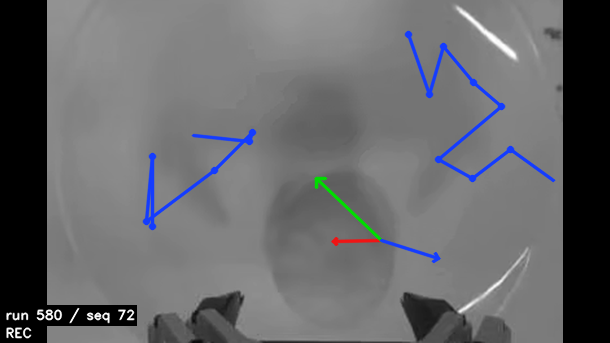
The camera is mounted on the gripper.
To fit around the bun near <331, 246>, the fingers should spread 0.09m.
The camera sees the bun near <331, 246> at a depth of 0.29m.
